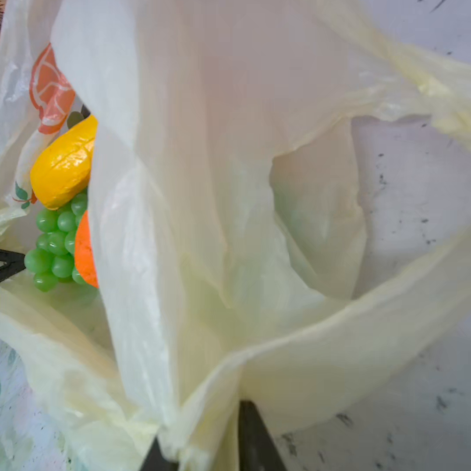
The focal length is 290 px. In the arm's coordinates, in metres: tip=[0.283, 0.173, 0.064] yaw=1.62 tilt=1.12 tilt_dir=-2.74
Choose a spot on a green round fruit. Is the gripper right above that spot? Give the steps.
Green round fruit: at (39, 259)
Spot straight below the gripper: (206, 419)
Gap right in the picture ≈ -0.172 m
Gap up in the picture ≈ 0.112 m
Picture right, in the arm's axes = (cos(yaw), sin(yaw)) = (cos(1.62), sin(1.62)) = (-0.049, 0.999)
Picture up, in the arm's axes = (-sin(yaw), cos(yaw)) = (-0.999, -0.049)
Move = gap right · picture right + gap up · picture up = -0.172 · (-0.049, 0.999) + 0.112 · (-0.999, -0.049) = (-0.103, -0.177) m
Goal = tip + move = (0.283, 0.173) + (-0.103, -0.177) = (0.180, -0.004) m
Distance to move = √((-0.103)² + (-0.177)²) = 0.205 m
Lined up (within 0.02 m)? 0.205 ≥ 0.02, so no
